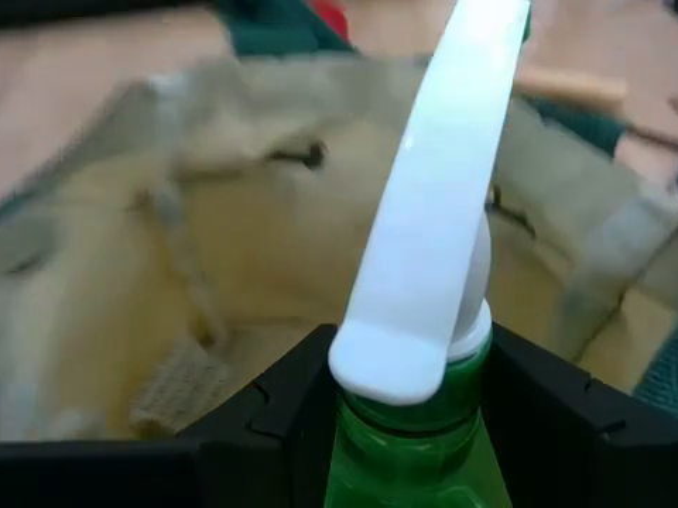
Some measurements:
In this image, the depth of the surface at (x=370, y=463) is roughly 4 inches.
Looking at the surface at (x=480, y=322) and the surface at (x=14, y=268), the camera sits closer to the surface at (x=480, y=322).
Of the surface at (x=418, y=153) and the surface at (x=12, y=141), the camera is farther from the surface at (x=12, y=141).
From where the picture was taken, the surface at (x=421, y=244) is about 3 inches away.
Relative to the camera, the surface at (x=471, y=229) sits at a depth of 3 inches.
